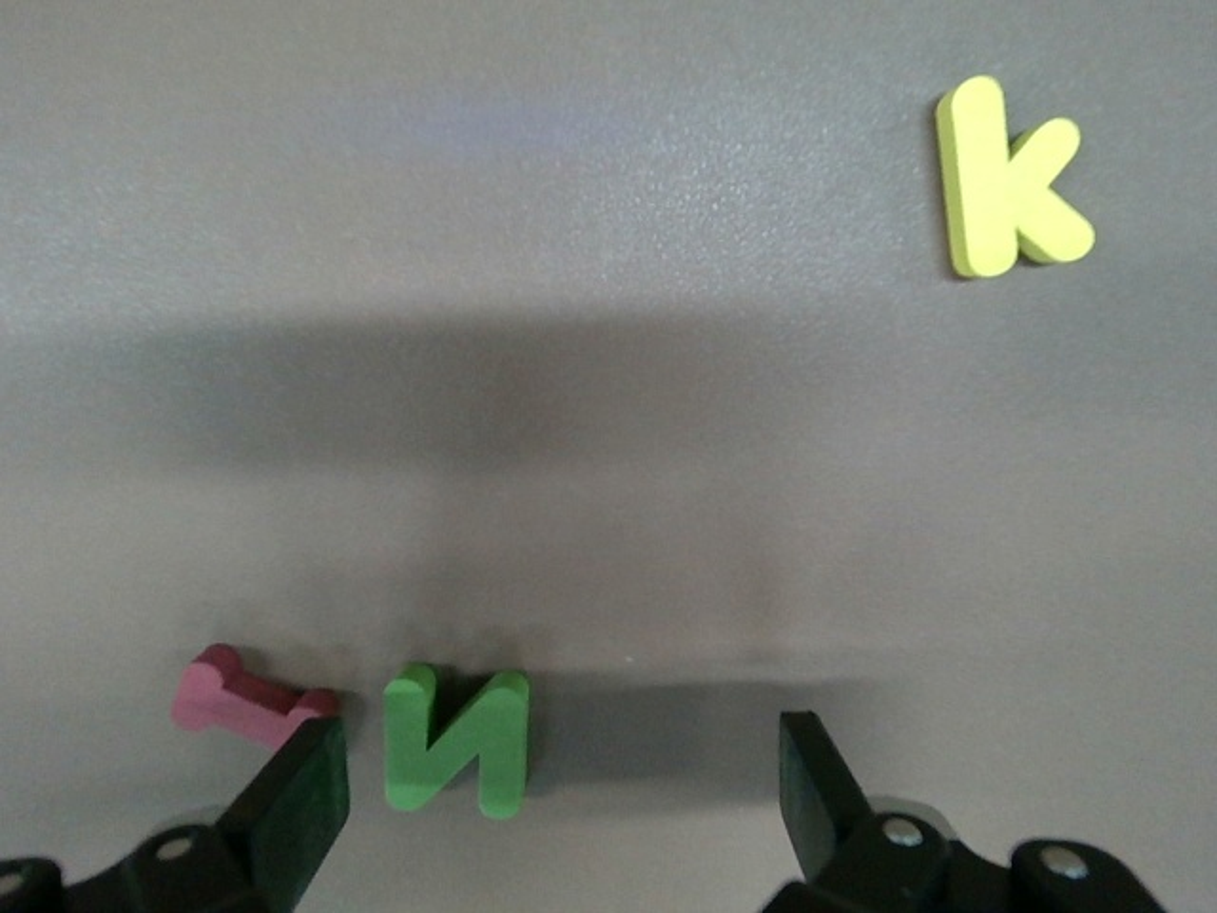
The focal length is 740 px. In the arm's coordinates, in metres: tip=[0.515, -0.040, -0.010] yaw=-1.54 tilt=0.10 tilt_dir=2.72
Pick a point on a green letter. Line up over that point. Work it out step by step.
Green letter: at (457, 740)
Spot straight below the gripper: (563, 727)
Error right in the image ≈ -0.022 m
Error up in the image ≈ 0.003 m
Image right, in the arm's axes = (cos(yaw), sin(yaw)) = (cos(-1.54), sin(-1.54)) = (0.031, -1.000)
Image up, in the arm's axes = (-sin(yaw), cos(yaw)) = (1.000, 0.031)
Move = error right × image right + error up × image up = -0.022 × (0.031, -1.000) + 0.003 × (1.000, 0.031) = (0.002, 0.022) m
New position = tip + move = (0.515, -0.040) + (0.002, 0.022) = (0.517, -0.018) m
Length of the move = √(0.002² + 0.022²) = 0.022 m
Lined up before moving (within 0.02 m)? 0.022 ≥ 0.02, so no
